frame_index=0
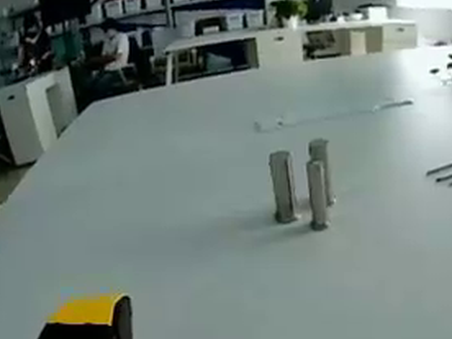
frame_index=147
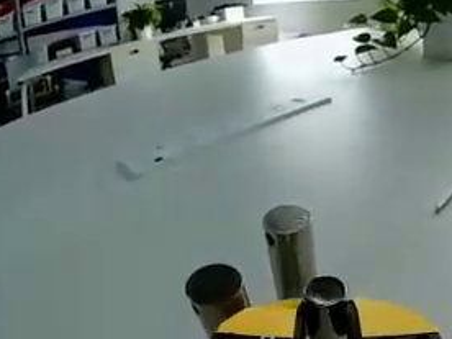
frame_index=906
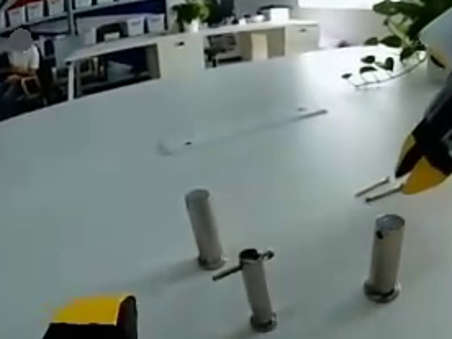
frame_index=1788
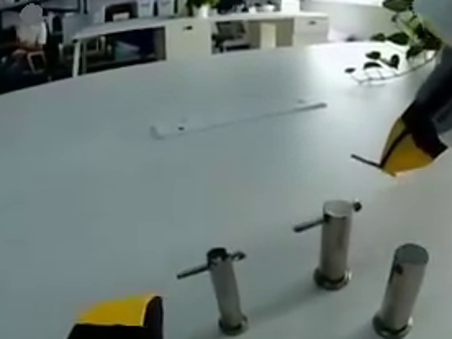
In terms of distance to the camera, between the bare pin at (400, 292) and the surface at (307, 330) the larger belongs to the surface at (307, 330).
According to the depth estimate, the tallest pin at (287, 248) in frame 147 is 13.2 cm from the camera.
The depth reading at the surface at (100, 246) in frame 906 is 32.6 cm.
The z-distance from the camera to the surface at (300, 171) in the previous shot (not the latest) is 40.9 cm.
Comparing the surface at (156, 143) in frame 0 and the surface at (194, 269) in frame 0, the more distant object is the surface at (156, 143) in frame 0.
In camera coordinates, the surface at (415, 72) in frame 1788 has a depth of 80.0 cm.
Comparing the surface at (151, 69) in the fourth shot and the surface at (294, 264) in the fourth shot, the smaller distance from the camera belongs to the surface at (294, 264) in the fourth shot.
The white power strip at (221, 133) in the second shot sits 41.8 cm from the camera.
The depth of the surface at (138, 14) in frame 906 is 483.2 cm.
